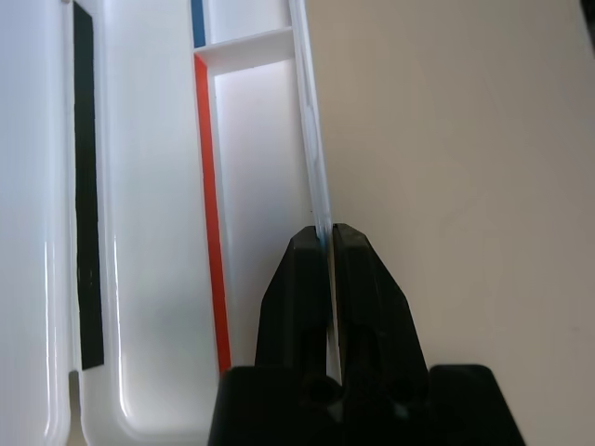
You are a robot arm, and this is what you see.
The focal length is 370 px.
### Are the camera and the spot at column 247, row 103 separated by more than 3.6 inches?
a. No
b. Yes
b.

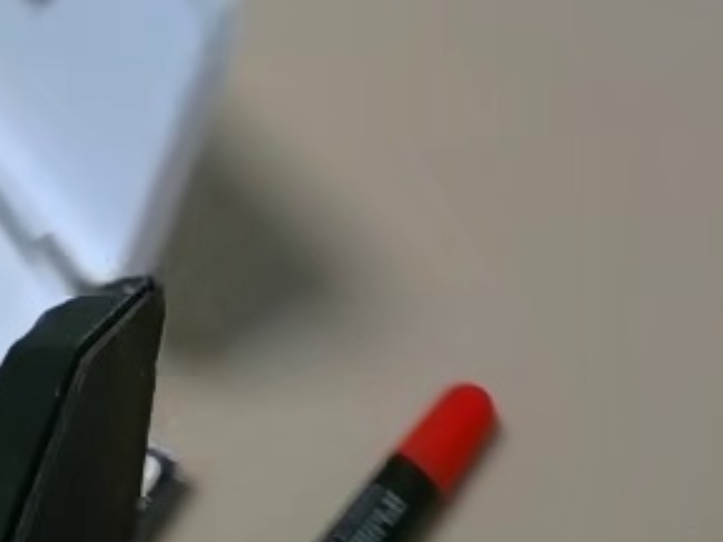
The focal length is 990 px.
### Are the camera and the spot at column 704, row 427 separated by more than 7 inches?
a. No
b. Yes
b.

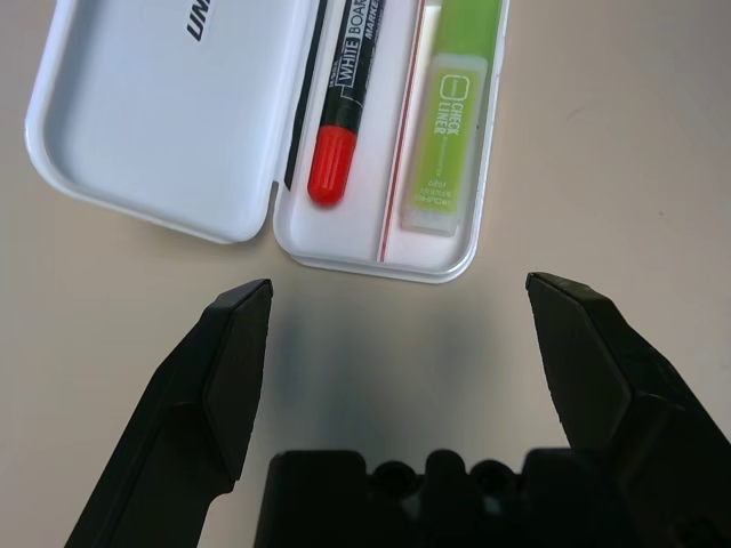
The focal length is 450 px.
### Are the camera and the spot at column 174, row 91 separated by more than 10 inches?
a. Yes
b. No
b.

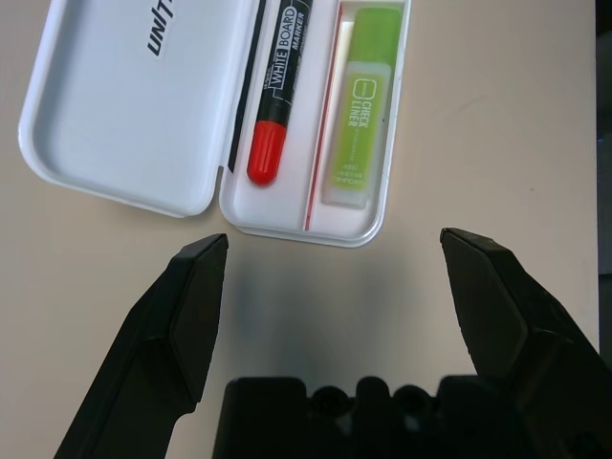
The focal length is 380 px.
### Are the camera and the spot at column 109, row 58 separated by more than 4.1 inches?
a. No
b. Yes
b.

